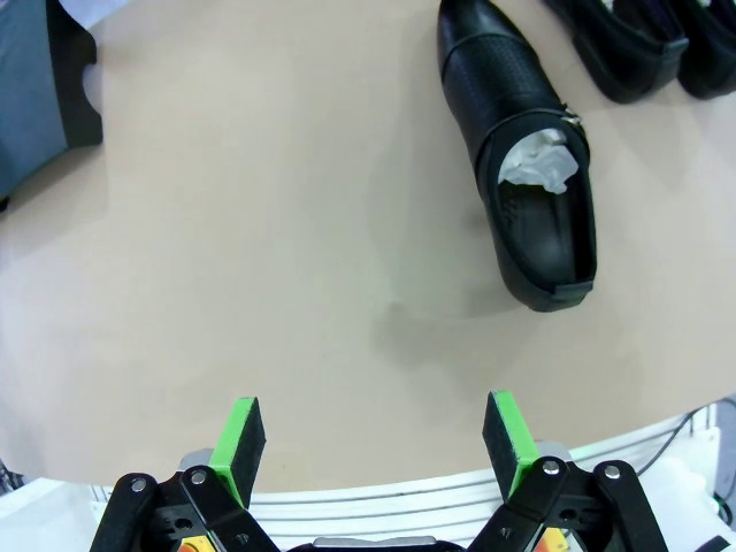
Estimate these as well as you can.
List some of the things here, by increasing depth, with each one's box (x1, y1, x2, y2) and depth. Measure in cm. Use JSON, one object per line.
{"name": "black leather shoe", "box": [544, 0, 688, 103], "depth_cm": 22.9}
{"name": "white tissue paper", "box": [498, 129, 578, 194], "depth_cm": 25.4}
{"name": "black leather shoe", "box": [438, 0, 597, 312], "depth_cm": 25.6}

